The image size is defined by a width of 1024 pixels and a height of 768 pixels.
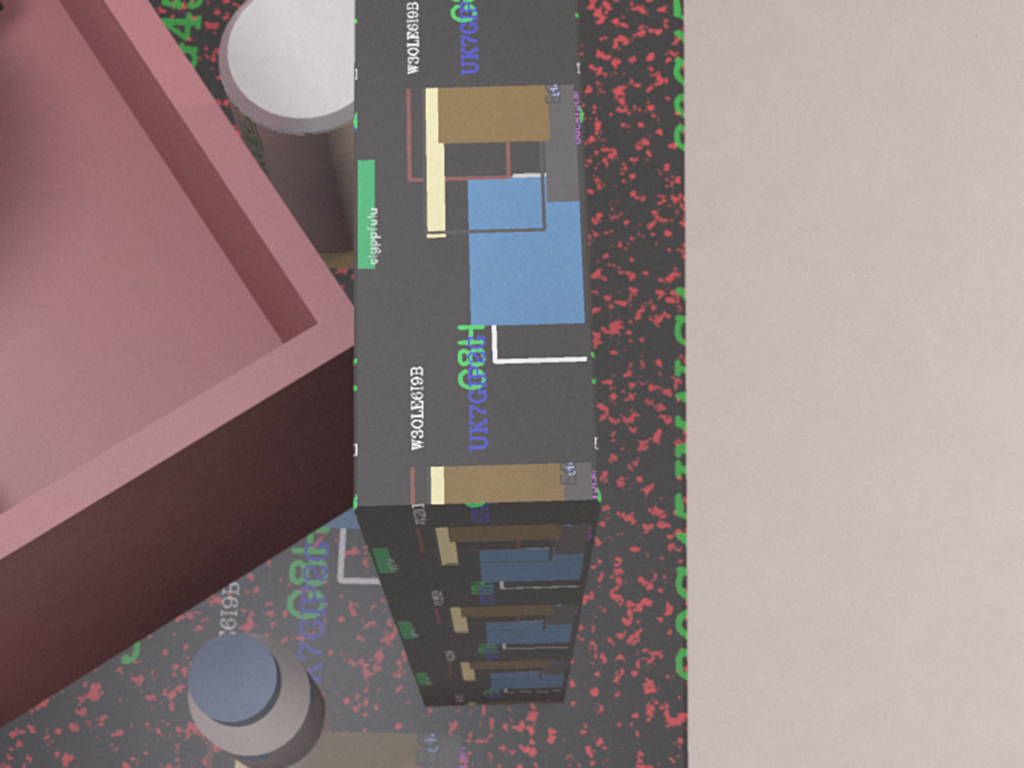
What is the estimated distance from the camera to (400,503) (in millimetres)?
382

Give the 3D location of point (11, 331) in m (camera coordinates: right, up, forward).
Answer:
(-0.215, 0.023, 0.730)

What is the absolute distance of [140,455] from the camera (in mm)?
538

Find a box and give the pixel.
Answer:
(474,340)

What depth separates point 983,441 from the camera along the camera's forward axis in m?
1.499

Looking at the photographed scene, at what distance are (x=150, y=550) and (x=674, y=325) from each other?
0.251 meters

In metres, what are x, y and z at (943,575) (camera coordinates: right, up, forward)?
(0.370, -0.164, 1.461)

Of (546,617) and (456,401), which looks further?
(546,617)

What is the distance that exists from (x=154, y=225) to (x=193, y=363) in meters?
0.067

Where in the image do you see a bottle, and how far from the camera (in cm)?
[257,701], 57.3 cm

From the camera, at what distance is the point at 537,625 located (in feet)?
1.710

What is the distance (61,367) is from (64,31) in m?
0.163

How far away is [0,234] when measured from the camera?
29.30 inches

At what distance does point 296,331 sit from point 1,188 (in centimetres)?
19.5

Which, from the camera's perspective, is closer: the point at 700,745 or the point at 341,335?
the point at 341,335

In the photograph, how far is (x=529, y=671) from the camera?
0.604 m

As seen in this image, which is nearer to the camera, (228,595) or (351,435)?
(351,435)

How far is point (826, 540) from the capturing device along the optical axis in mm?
1471

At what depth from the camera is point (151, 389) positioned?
0.721 metres
